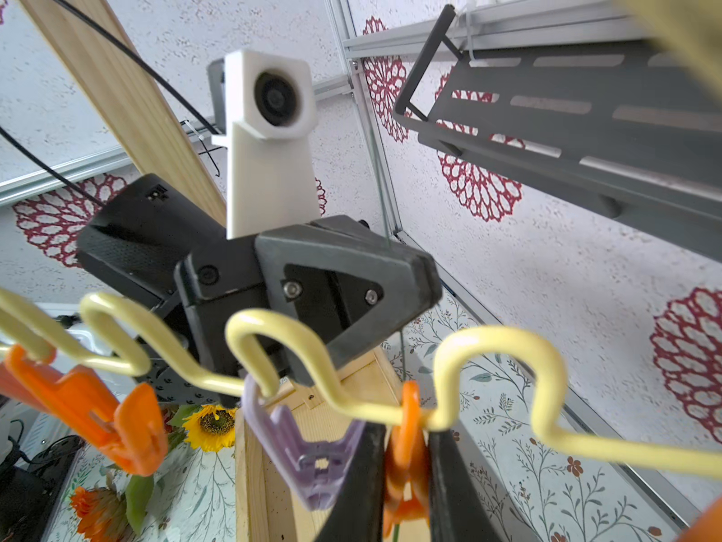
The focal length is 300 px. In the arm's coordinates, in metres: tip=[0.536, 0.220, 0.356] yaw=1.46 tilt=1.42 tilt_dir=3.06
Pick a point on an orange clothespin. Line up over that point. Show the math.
Orange clothespin: at (408, 464)
Going straight down, the gripper lands at: (408, 438)
Gap right in the image: about 0.002 m
Gap up in the image: about -0.013 m
Image right, in the arm's axes = (cos(yaw), sin(yaw)) = (cos(1.46), sin(1.46)) = (0.111, 0.994)
Image up, in the arm's axes = (-sin(yaw), cos(yaw)) = (-0.994, 0.111)
Move = gap right * image right + gap up * image up = 0.002 * (0.111, 0.994) + (-0.013) * (-0.994, 0.111) = (0.013, 0.001) m
New position = tip + move = (0.536, 0.220) + (0.013, 0.001) = (0.549, 0.221) m
Distance to move = sqrt(0.013^2 + 0.001^2) = 0.013 m
Already lined up (within 0.02 m)? 0.013 < 0.02, so yes
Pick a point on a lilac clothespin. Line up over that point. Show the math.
Lilac clothespin: at (275, 424)
Going straight down, the gripper lands at: (408, 438)
Gap right in the image: about -0.050 m
Gap up in the image: about 0.010 m
Image right, in the arm's axes = (cos(yaw), sin(yaw)) = (cos(1.46), sin(1.46)) = (0.111, 0.994)
Image up, in the arm's axes = (-sin(yaw), cos(yaw)) = (-0.994, 0.111)
Move = gap right * image right + gap up * image up = -0.050 * (0.111, 0.994) + 0.010 * (-0.994, 0.111) = (-0.015, -0.049) m
New position = tip + move = (0.536, 0.220) + (-0.015, -0.049) = (0.521, 0.171) m
Distance to move = sqrt((-0.015)^2 + (-0.049)^2) = 0.051 m
Already lined up (within 0.02 m)? 0.051 >= 0.02, so no
